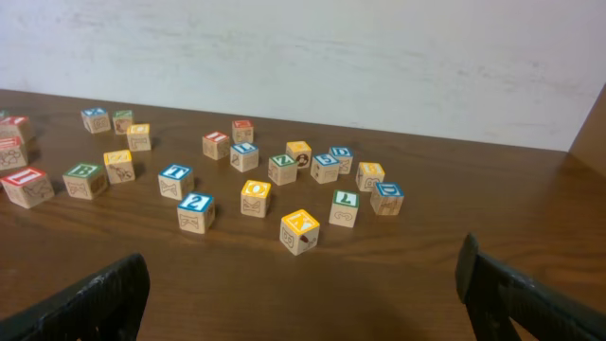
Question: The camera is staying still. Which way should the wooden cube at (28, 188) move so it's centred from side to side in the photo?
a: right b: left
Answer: a

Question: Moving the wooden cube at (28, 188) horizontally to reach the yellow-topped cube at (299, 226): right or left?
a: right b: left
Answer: a

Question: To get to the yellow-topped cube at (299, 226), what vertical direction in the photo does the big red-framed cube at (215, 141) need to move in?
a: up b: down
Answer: b

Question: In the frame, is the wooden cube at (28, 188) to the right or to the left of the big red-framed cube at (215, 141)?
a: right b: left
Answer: b

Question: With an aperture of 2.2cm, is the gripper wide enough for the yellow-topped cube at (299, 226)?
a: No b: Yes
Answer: a

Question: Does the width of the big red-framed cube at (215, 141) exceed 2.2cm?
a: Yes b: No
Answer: a

